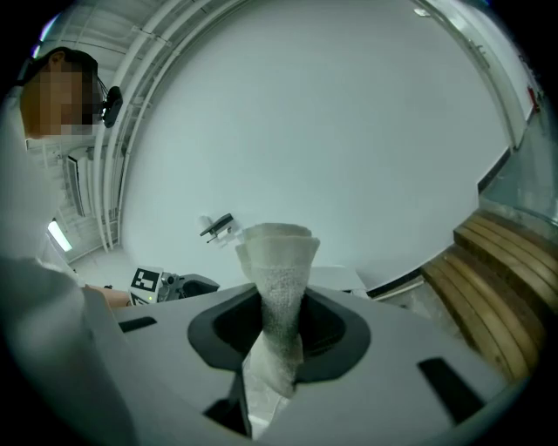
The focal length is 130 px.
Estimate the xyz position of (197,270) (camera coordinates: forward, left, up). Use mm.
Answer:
(1218, 877, -531)

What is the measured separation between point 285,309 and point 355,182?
702 mm

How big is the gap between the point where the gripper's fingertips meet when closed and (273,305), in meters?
0.026

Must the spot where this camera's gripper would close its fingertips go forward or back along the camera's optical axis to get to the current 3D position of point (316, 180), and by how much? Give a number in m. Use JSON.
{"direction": "forward", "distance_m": 0.558}

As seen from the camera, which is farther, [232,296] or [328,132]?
[328,132]

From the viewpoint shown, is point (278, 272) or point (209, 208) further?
point (209, 208)

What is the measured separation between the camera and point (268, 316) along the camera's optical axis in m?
0.082

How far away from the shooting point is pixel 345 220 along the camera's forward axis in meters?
0.686

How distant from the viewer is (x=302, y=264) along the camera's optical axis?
0.282ft

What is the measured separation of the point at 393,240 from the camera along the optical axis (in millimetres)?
637

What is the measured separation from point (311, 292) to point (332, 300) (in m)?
0.017

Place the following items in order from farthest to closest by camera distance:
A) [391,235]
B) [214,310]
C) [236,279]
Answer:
[236,279]
[391,235]
[214,310]

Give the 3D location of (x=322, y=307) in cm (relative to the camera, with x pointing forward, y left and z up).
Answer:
(6.7, -2.4, -5.1)

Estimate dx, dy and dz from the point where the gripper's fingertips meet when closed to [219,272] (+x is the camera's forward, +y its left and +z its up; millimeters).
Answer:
(1007, 558, -427)

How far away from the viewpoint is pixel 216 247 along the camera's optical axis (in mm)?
1017

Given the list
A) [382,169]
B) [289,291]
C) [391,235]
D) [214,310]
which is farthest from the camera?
[391,235]

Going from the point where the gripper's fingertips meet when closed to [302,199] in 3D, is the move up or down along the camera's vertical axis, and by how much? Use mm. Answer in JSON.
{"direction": "up", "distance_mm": 167}

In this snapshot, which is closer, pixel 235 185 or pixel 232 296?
pixel 232 296

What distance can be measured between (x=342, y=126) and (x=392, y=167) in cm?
33.3

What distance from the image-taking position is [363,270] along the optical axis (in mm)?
746

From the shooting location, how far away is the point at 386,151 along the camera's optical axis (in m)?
0.514

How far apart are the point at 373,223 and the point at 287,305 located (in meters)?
0.764

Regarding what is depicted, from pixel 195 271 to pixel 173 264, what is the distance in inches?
18.80

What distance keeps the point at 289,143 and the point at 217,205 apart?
0.622 m

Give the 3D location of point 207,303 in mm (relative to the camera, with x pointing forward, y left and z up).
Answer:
(63, 42, -48)

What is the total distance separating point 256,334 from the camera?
83 millimetres

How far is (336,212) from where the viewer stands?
2.255ft
